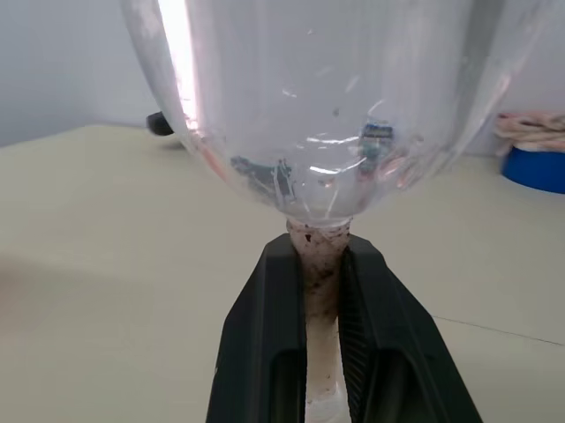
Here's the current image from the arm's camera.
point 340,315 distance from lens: 3.2 in
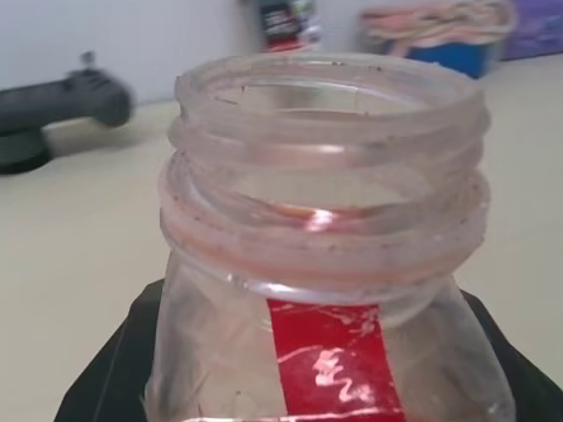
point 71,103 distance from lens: 16.4 in
